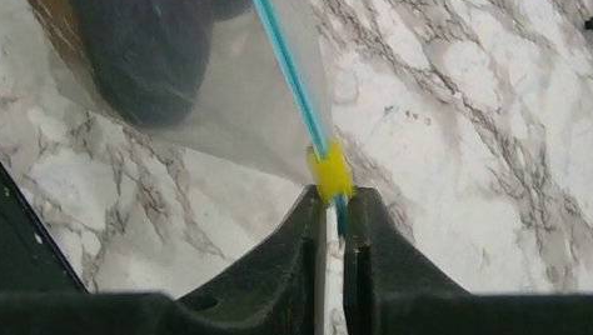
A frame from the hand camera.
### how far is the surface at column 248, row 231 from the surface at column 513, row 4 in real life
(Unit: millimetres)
304 mm.

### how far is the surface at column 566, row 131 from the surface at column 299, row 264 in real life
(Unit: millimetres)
450 mm.

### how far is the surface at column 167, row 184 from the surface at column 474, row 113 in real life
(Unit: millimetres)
252 mm.

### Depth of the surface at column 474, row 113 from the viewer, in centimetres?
44.5 cm.

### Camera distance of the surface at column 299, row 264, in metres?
0.093 m.

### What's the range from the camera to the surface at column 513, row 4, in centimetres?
45.9 cm.

